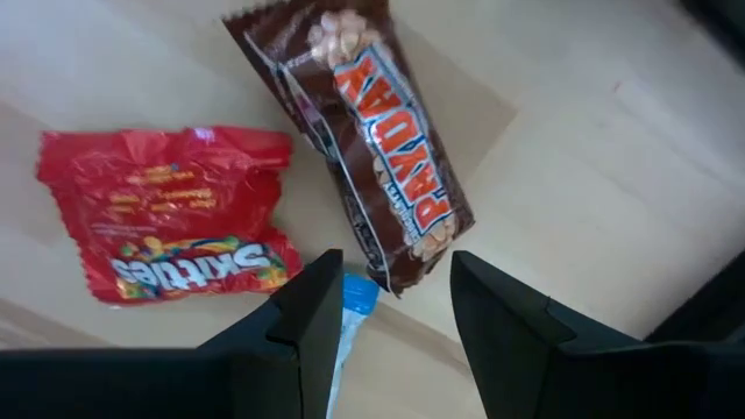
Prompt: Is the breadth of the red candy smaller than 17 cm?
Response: yes

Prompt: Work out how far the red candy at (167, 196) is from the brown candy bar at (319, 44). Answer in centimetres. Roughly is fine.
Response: 7 cm

